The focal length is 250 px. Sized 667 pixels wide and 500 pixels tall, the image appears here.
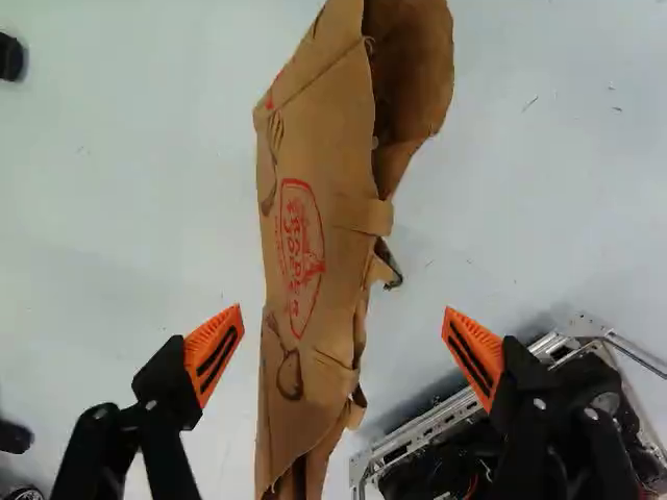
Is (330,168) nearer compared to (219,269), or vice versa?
(330,168)

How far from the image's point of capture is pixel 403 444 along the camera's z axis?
1.631ft

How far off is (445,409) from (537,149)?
1.635ft

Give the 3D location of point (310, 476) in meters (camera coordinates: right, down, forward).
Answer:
(-0.024, 0.160, 0.182)

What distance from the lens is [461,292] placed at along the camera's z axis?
19.06 inches

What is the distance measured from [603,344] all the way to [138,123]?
0.866 m

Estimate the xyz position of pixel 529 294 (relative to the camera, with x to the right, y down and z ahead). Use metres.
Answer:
(0.367, 0.067, 0.486)

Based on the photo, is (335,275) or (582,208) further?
(582,208)

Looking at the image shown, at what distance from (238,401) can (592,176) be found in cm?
82.7

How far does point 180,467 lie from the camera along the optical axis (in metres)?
0.083

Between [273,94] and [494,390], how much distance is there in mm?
258

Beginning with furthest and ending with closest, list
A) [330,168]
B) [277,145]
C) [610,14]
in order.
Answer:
[610,14] > [277,145] > [330,168]

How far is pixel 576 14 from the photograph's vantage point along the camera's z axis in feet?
1.172

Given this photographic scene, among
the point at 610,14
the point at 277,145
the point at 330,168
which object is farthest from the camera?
the point at 610,14

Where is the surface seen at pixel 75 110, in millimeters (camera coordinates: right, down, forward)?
(-439, -246, 392)

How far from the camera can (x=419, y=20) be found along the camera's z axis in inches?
5.00

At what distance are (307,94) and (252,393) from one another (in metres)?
0.589

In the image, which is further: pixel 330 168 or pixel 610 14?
pixel 610 14

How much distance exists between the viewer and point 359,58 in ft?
0.388

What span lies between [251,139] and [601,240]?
0.656 metres

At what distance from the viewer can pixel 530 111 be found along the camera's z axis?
397 millimetres

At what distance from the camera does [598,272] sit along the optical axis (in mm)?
473

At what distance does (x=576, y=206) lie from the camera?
43.9 cm
